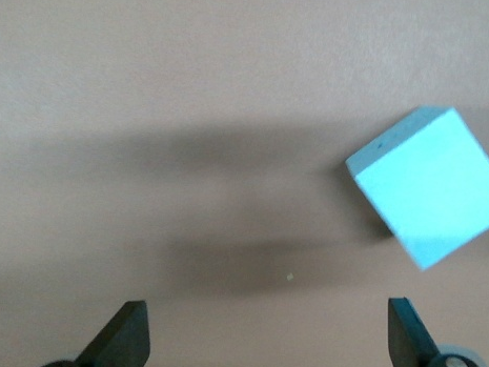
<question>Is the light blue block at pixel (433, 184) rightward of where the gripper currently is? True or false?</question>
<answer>true</answer>
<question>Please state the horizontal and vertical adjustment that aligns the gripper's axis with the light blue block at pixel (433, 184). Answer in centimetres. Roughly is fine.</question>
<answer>Shift 8 centimetres right and 4 centimetres up.</answer>
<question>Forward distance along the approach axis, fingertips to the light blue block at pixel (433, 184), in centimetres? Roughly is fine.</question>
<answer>4 centimetres ahead.</answer>
